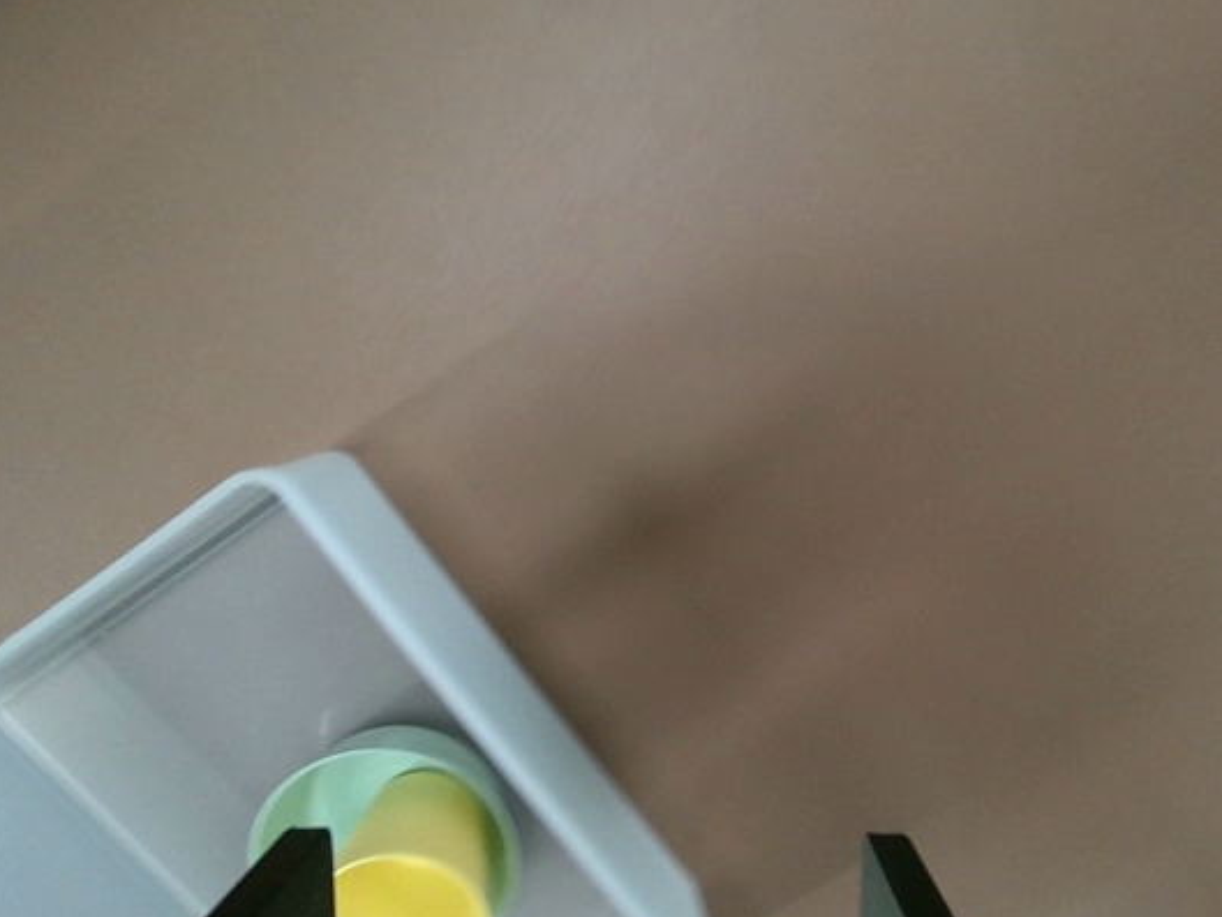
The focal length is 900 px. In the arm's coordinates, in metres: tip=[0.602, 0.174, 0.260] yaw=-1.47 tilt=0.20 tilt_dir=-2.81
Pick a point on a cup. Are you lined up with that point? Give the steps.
Cup: pixel (410, 915)
Where the gripper would land: (608, 487)
Error right in the image ~ -0.081 m
Error up in the image ~ -0.135 m
Image right, in the arm's axes = (cos(yaw), sin(yaw)) = (cos(-1.47), sin(-1.47)) = (0.101, -0.995)
Image up, in the arm's axes = (-sin(yaw), cos(yaw)) = (0.995, 0.101)
Move = error right * image right + error up * image up = -0.081 * (0.101, -0.995) + (-0.135) * (0.995, 0.101) = (-0.143, 0.067) m
New position = tip + move = (0.602, 0.174) + (-0.143, 0.067) = (0.459, 0.241) m
Length of the move = sqrt((-0.143)**2 + 0.067**2) = 0.158 m
Lined up (within 0.02 m)? 0.158 >= 0.02, so no
